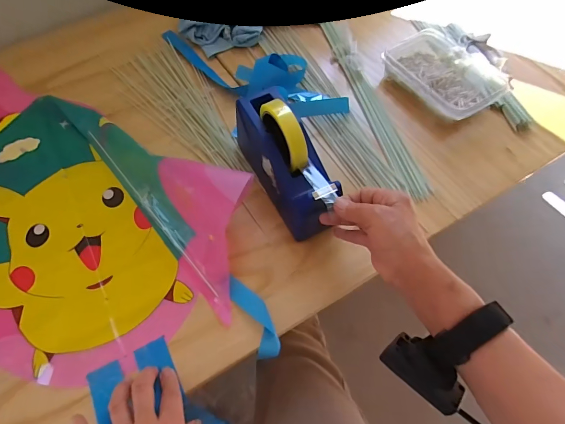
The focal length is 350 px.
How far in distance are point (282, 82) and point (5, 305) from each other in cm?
54.1

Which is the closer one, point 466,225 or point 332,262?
point 332,262

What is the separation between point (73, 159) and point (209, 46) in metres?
0.337

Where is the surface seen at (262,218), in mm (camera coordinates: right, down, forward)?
(-31, 10, 515)

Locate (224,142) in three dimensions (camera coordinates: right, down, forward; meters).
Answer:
(-0.097, -0.113, 0.569)

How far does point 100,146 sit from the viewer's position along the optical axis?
1.796 ft

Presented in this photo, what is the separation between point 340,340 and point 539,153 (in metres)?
0.675

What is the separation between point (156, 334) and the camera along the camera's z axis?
430 mm

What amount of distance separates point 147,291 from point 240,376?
0.489 metres

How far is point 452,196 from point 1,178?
694 millimetres

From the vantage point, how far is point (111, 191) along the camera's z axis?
522 millimetres

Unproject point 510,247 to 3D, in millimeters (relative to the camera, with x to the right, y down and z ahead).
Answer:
(635, 99, 1068)

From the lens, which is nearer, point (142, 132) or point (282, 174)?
point (282, 174)

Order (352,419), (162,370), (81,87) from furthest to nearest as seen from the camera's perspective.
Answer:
(81,87) → (352,419) → (162,370)

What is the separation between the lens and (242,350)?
42.6 cm

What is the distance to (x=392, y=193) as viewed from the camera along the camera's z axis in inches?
15.33

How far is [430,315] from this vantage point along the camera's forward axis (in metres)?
0.336

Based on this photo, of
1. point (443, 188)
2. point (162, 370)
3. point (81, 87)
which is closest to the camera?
point (162, 370)

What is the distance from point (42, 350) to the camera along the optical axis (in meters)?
0.410

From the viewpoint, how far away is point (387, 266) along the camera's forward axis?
36.2 cm

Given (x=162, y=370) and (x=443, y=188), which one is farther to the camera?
(x=443, y=188)

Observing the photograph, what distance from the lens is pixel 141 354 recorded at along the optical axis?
41.5cm

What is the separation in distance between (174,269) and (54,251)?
0.179m
